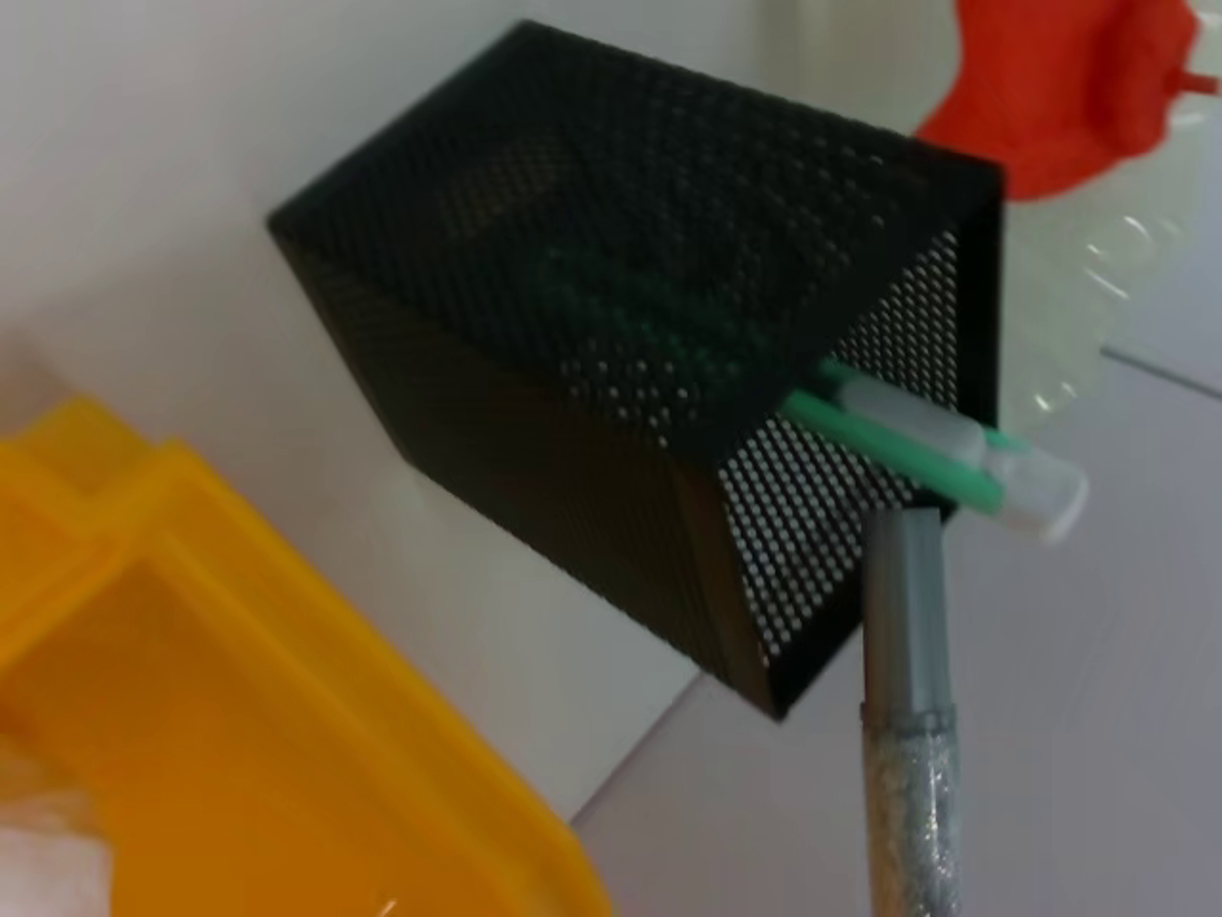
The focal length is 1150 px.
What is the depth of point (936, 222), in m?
0.17
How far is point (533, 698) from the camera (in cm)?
34.4
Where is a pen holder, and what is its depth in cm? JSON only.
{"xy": [579, 272], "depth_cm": 18.2}
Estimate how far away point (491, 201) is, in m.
0.20
